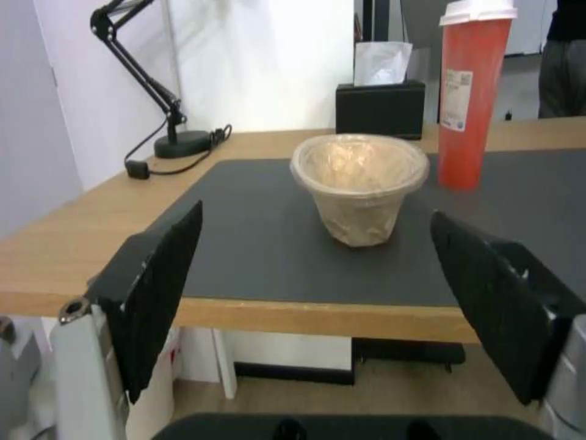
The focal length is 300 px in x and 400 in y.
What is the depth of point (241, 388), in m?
1.180
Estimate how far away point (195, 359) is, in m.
1.201
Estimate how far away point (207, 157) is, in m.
0.681
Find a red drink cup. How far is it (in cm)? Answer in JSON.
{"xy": [473, 91], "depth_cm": 37.6}
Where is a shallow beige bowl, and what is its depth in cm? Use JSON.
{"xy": [359, 177], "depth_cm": 39.5}
